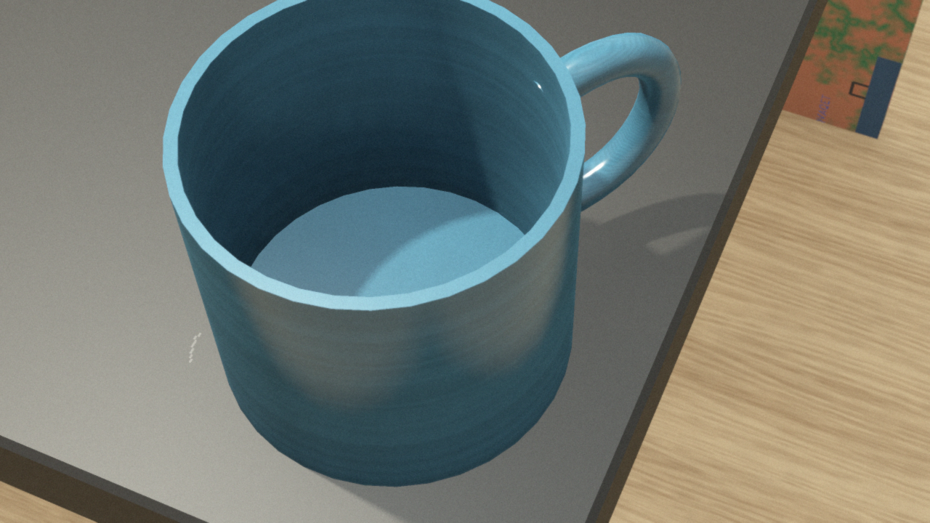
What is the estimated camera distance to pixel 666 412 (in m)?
1.185

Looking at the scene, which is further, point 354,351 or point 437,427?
point 437,427

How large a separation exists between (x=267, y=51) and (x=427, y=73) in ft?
0.131

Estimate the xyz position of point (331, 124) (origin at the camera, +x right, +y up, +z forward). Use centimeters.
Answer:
(-3.3, 3.3, 36.9)

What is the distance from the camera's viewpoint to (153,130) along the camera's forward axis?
41.3 cm

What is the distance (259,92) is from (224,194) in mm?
26

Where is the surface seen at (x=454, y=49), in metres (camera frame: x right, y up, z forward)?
(-0.002, 0.048, 0.346)

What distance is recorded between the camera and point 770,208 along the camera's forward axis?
1291 millimetres

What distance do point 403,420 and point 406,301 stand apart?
0.046 m

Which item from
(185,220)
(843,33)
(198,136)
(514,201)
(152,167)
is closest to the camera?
(185,220)

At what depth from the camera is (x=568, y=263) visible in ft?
1.058

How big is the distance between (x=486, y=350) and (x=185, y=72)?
157 mm

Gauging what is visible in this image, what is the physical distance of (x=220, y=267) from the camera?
0.295 metres

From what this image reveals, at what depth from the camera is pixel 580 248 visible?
0.387 m

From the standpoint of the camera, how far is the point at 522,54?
13.01 inches

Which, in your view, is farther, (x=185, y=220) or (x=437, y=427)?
(x=437, y=427)

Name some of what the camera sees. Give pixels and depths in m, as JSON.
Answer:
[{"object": "mug", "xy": [394, 205], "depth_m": 0.392}]

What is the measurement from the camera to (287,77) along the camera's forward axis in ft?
1.142
